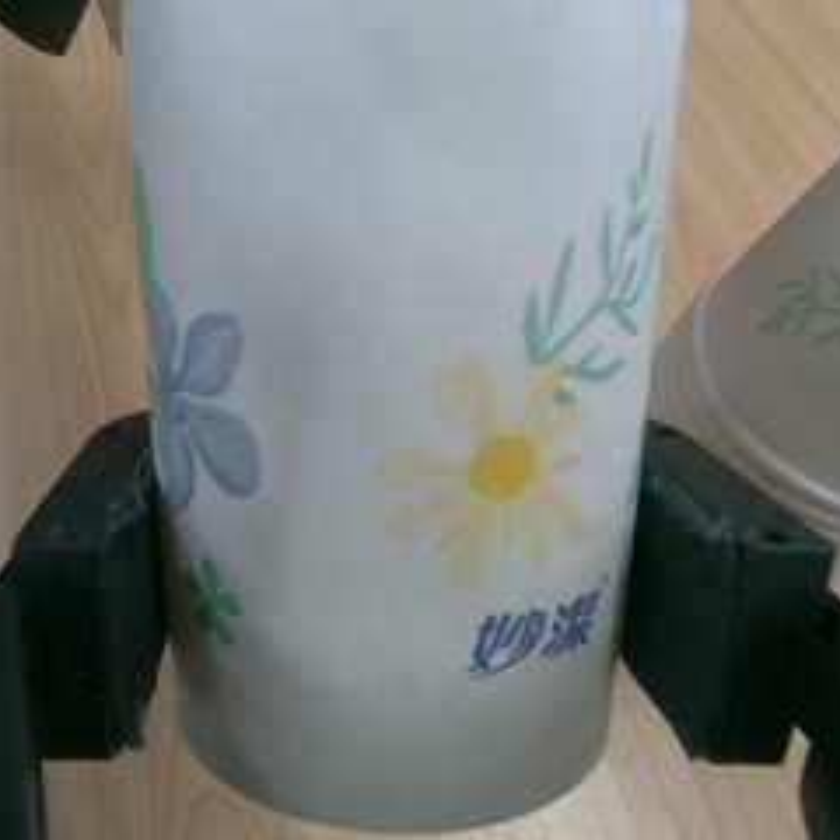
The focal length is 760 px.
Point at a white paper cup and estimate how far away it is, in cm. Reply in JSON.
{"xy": [404, 148], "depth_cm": 5.8}
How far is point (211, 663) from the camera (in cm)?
8.1
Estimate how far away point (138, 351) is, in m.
0.278
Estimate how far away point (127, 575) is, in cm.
7.5
